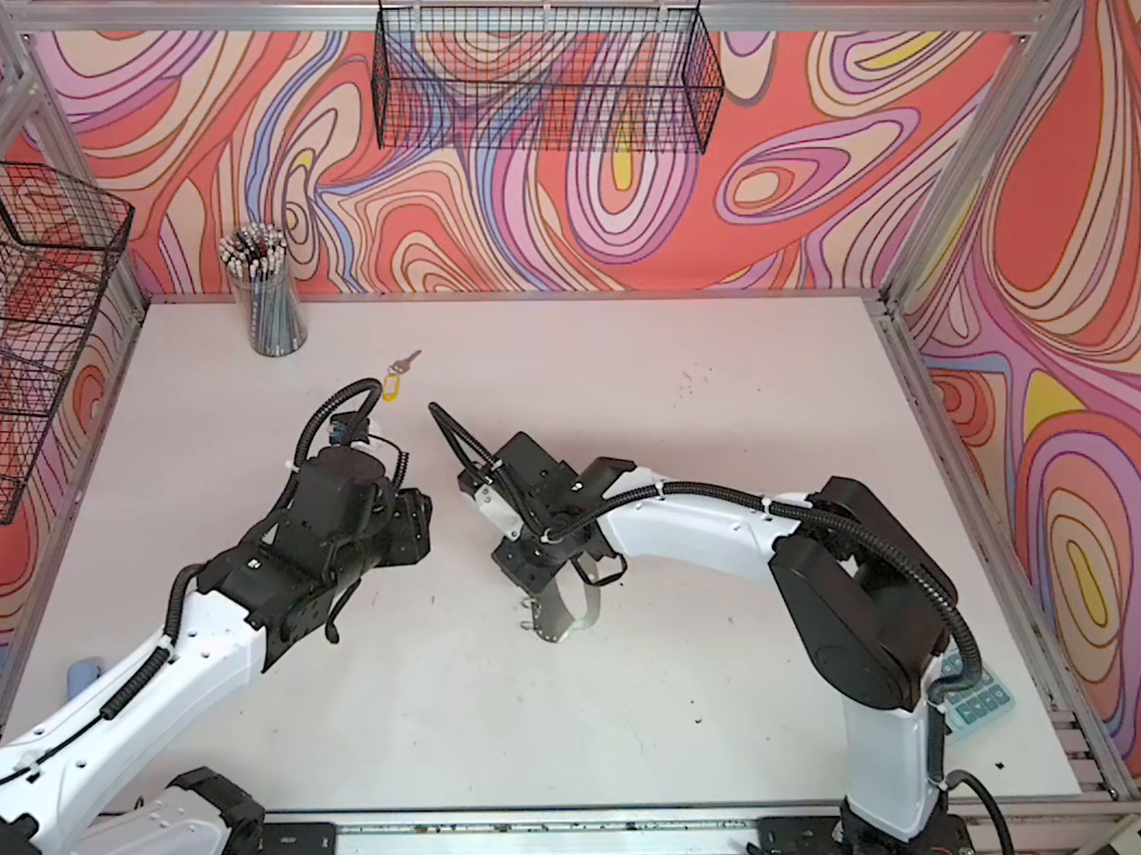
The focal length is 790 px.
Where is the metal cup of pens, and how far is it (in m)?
(258, 259), 1.036 m
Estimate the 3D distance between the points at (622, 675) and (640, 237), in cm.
64.5
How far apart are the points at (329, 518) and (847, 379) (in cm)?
84.9
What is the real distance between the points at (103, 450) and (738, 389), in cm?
87.9
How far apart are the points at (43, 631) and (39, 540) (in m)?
0.143
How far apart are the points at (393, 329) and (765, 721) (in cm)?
74.4
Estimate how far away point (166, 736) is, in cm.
50.1
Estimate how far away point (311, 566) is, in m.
0.615
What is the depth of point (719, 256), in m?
1.235
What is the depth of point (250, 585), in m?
0.573
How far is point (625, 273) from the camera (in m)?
1.268
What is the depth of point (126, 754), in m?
0.466
